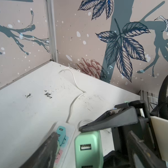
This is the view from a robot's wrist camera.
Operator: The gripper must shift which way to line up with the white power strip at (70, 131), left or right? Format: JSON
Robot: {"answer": "left"}
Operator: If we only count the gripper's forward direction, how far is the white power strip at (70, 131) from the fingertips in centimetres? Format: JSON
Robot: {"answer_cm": 18.1}
